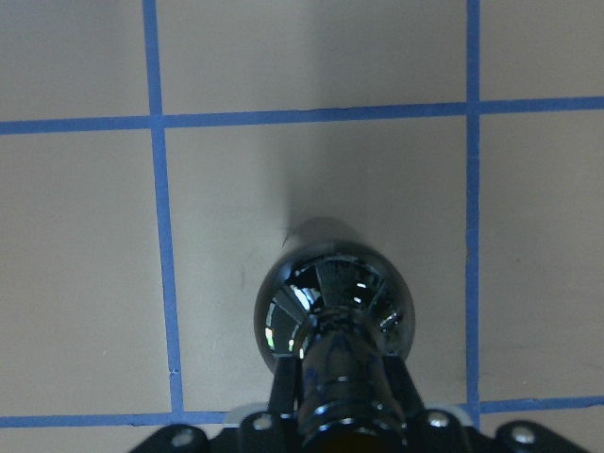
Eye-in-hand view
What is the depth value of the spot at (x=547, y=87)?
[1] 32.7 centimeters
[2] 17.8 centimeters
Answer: 1
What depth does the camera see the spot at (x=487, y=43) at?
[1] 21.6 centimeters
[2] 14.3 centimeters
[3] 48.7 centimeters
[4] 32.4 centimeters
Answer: 4
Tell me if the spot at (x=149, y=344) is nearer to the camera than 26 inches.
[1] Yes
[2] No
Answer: 1
